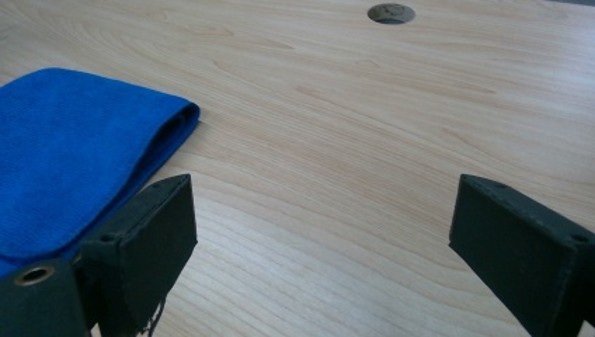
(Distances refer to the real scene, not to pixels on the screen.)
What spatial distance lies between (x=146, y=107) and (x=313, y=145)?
0.391 ft

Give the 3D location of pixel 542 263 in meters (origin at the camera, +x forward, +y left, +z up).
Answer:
(0.064, -0.052, -0.020)

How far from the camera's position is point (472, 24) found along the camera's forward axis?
29.9 centimetres

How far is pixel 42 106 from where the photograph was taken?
220 millimetres

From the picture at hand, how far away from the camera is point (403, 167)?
19.4 cm

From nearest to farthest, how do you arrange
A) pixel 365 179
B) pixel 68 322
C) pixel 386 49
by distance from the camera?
1. pixel 68 322
2. pixel 365 179
3. pixel 386 49

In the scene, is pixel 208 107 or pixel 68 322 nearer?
pixel 68 322

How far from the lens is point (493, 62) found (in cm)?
25.8

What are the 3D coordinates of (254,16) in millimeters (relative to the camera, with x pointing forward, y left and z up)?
(340, 47, 170)

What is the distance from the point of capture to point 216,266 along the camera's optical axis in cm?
16.2

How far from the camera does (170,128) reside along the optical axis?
219 mm

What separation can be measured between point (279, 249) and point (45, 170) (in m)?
0.159

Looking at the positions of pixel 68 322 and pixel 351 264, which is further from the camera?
pixel 351 264

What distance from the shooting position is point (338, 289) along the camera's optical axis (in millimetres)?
150

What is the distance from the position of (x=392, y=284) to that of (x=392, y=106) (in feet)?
0.443

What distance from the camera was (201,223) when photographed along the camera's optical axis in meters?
0.178

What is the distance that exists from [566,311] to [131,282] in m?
0.089

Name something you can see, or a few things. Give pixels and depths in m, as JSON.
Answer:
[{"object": "cloth", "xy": [68, 153], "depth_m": 0.200}]
